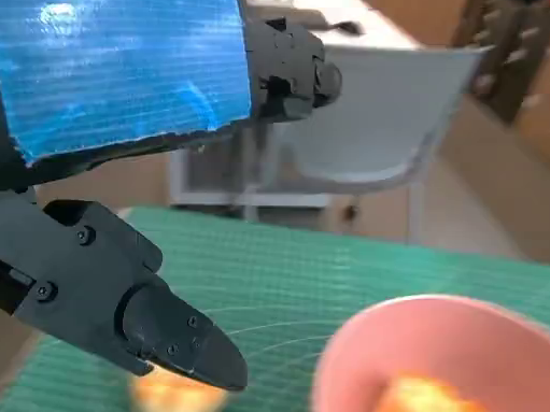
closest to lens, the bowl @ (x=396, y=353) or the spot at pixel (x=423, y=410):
the spot at pixel (x=423, y=410)
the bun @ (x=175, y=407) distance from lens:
27.8cm
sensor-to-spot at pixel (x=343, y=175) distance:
116.7cm
